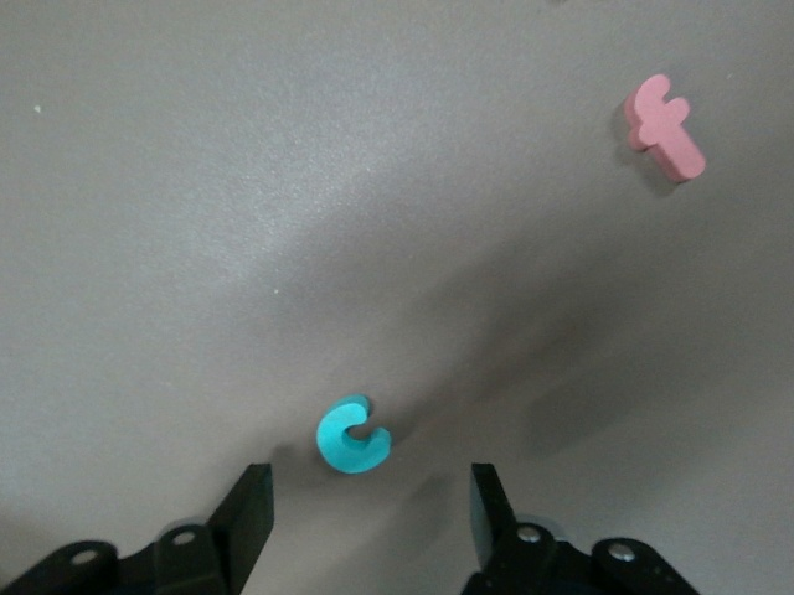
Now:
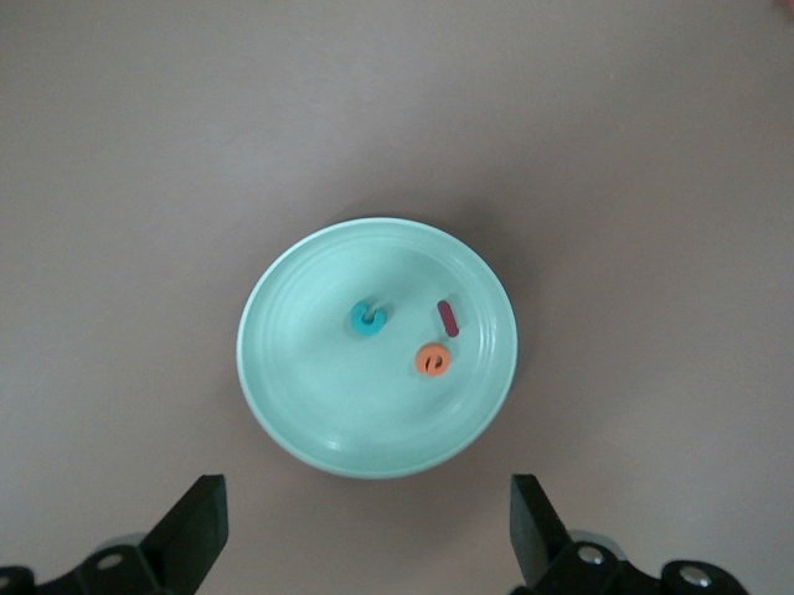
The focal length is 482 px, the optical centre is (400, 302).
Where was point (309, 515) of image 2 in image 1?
out of view
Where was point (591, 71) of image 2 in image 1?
[228, 278]
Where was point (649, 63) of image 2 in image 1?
[355, 264]
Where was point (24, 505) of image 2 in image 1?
out of view
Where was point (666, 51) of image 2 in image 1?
[391, 241]
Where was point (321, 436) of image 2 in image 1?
out of view
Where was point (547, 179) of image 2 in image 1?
[163, 478]
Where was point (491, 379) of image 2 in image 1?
out of view
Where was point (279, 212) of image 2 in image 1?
out of view
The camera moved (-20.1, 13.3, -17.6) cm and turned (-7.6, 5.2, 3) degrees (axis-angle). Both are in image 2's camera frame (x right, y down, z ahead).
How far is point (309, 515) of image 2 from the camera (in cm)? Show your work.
Same point in image 1: out of view, so can't triangulate
Depth by eye ≈ 40.0 cm
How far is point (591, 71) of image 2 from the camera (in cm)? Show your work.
Same point in image 1: (228, 278)
Lens distortion: small
Without the rotation = (228, 278) rotated by (7.6, -5.2, -3) degrees = (171, 222)
Disparity in x = 171 − 591 = -420 px
Pixels from centre = 171 − 400 = -229 px
Depth = (focal length × move right − pixels from centre × move ahead) ÷ disparity = (482 × (-20.1) − (-229) × (-17.6)) ÷ (-420) = (-9688.2 − 4030.4) ÷ (-420) = -13718.6 ÷ (-420) = 32.7 cm
